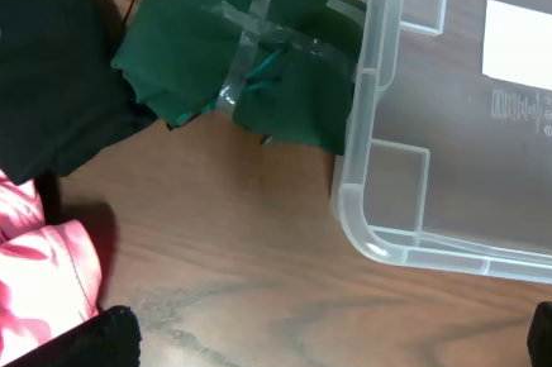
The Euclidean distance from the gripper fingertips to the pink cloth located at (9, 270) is 8.9 in.
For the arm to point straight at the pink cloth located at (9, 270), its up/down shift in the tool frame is 3.0 in down.
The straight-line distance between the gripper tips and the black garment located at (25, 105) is 9.7 in.
